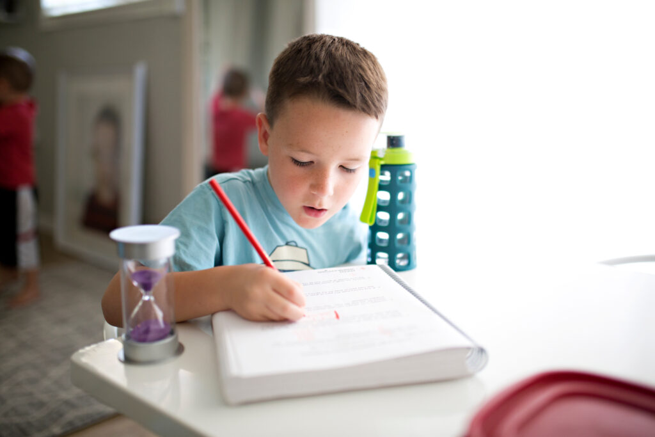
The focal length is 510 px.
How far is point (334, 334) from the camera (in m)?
0.517
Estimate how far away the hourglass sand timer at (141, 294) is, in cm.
54.8
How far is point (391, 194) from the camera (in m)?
0.874
